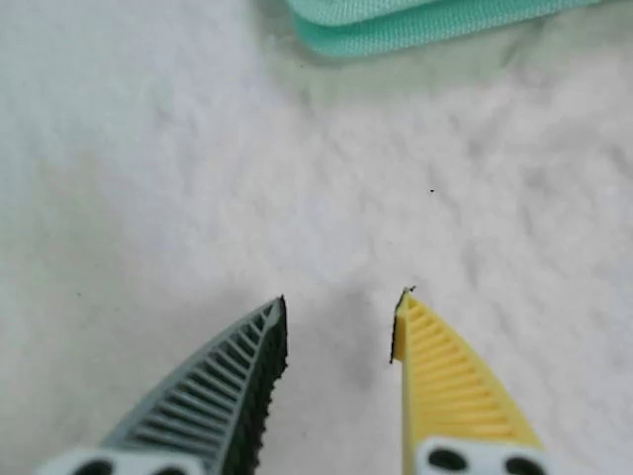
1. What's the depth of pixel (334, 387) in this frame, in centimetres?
13.8 cm
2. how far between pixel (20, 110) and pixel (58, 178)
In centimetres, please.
3.5 cm
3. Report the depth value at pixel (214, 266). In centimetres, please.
15.2 cm
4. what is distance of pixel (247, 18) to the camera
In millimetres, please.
166 mm
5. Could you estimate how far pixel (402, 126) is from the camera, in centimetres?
14.9 cm
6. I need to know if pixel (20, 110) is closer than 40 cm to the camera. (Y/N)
Y
